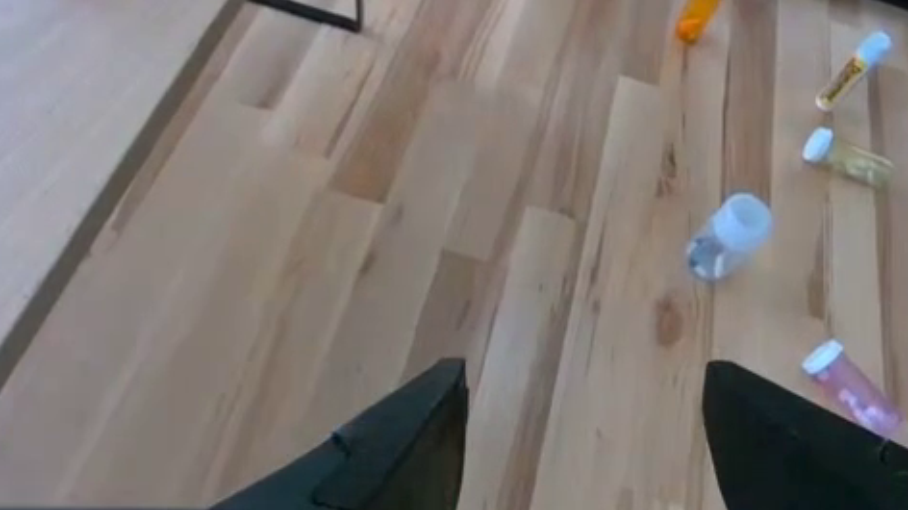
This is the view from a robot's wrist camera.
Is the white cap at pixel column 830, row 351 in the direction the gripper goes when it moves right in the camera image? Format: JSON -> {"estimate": "yes"}
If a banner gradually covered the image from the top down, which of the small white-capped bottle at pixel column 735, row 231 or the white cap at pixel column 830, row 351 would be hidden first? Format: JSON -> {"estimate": "the small white-capped bottle"}
